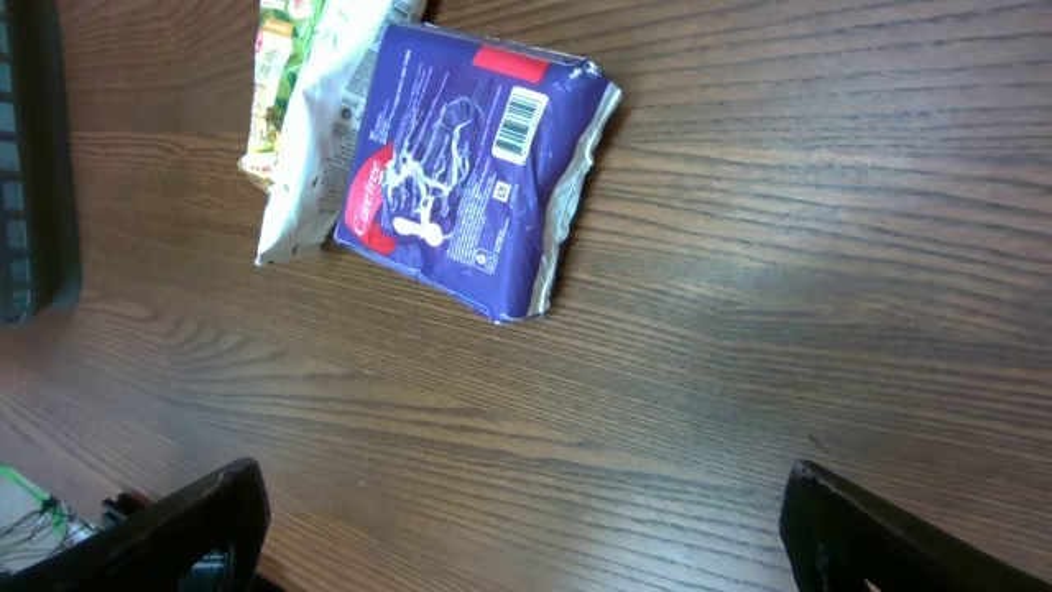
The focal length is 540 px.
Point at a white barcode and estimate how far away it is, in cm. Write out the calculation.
Position in the image: (528, 104)
Edges: (508, 159), (531, 90)
Size in pixels = sqrt((531 - 508)^2 + (159 - 90)^2) = 73 px
True size ≈ 3.2 cm
Depth = focal length * true size / size in pixels = 540 * 3.2 / 73 = 23.7 cm
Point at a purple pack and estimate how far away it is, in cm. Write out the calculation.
Position in the image: (487, 109)
Edges: (428, 284), (509, 43)
Size in pixels = sqrt((509 - 428)^2 + (284 - 43)^2) = 254 px
True size ≈ 12.3 cm
Depth = focal length * true size / size in pixels = 540 * 12.3 / 254 = 26.1 cm
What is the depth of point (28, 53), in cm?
50.2
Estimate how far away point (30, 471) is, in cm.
65.9
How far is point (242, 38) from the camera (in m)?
0.41
